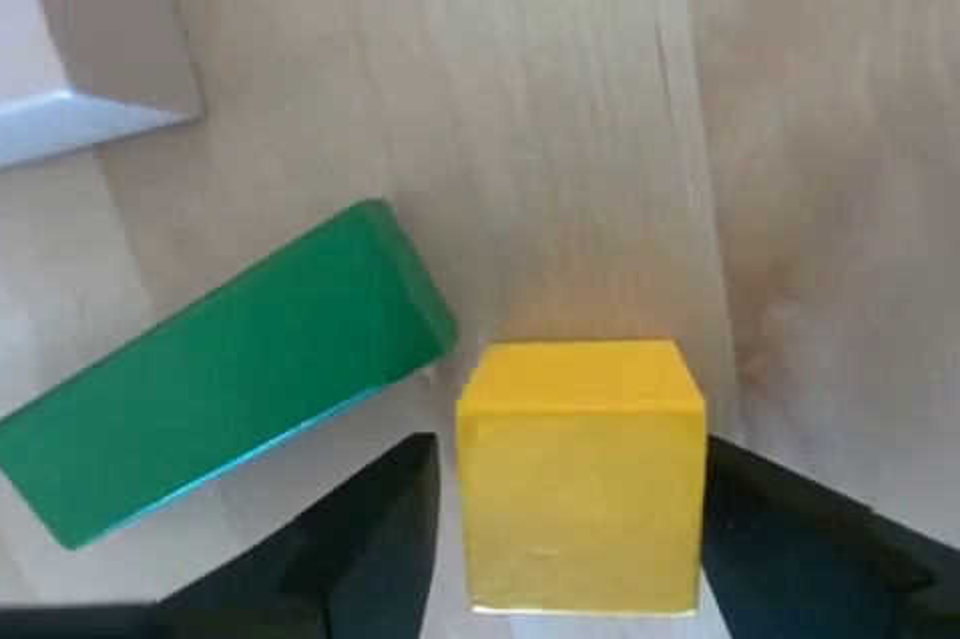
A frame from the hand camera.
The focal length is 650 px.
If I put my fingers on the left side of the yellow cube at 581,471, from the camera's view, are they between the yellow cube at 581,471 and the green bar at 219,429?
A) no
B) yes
B)
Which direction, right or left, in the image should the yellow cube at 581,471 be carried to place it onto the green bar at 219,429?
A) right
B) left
B)
